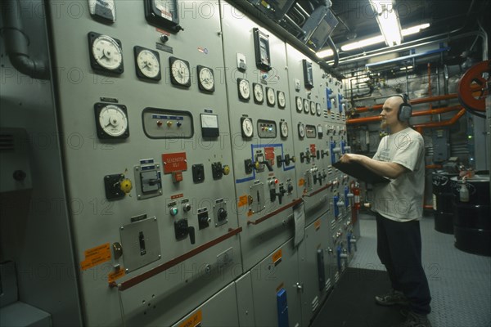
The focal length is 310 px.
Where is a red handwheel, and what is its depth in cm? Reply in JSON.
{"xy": [475, 87], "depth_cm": 326.2}
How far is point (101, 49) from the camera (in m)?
1.304
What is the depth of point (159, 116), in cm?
146.8
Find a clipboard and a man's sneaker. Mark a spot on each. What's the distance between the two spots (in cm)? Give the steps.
Clipboard: at (360, 172), depth ≈ 234.3 cm
Man's sneaker: at (392, 299), depth ≈ 256.9 cm
Difference across the image ≈ 110.4 cm
Depth difference = 256.9 − 234.3 = 22.6 cm
Distance = √(difference across the image² + depth difference²) = √(110.4² + 22.6²) = 112.7 cm
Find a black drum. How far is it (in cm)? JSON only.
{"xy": [472, 216], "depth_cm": 332.8}
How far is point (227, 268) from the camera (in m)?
1.727
